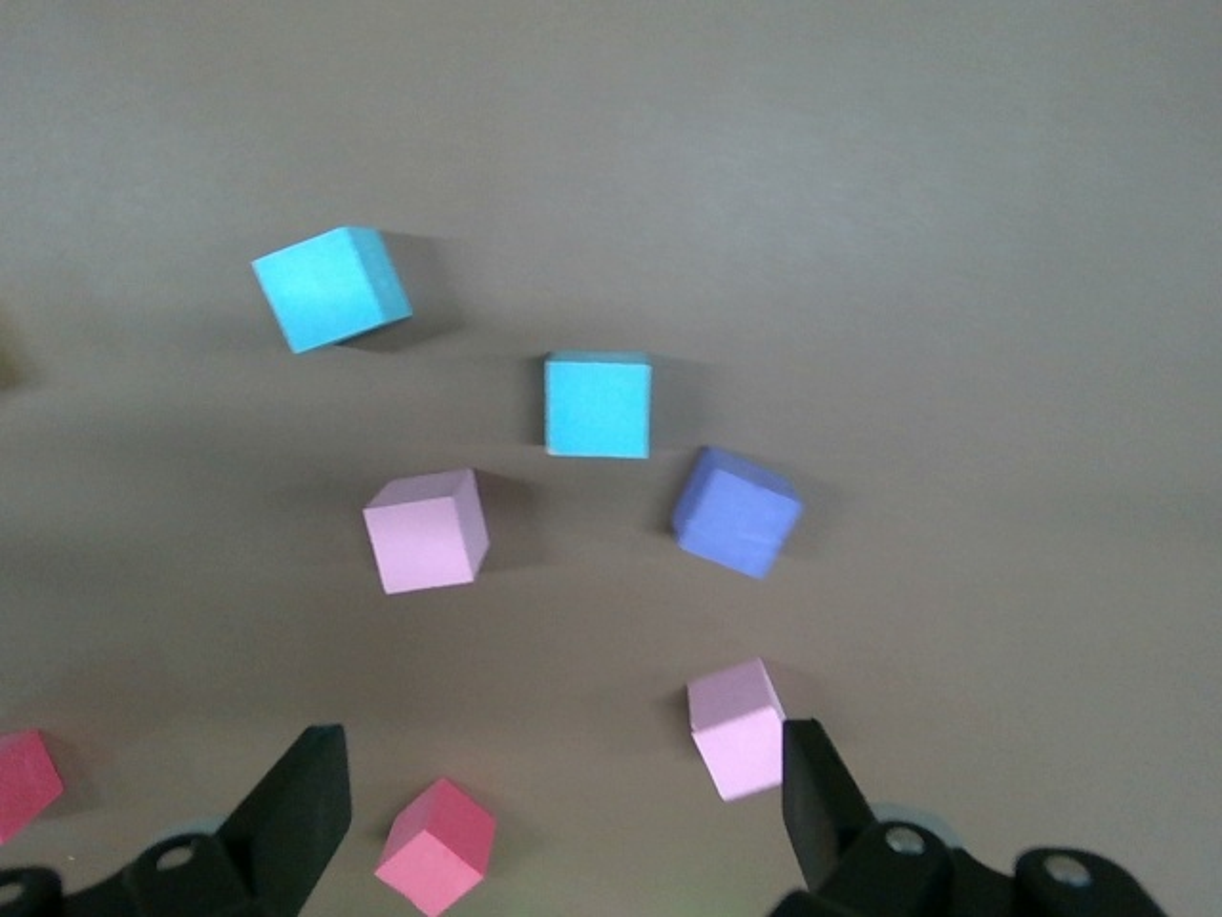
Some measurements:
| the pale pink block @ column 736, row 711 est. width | 6.3 centimeters |
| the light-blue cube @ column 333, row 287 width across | 7.8 centimeters |
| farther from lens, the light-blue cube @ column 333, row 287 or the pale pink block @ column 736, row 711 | the pale pink block |
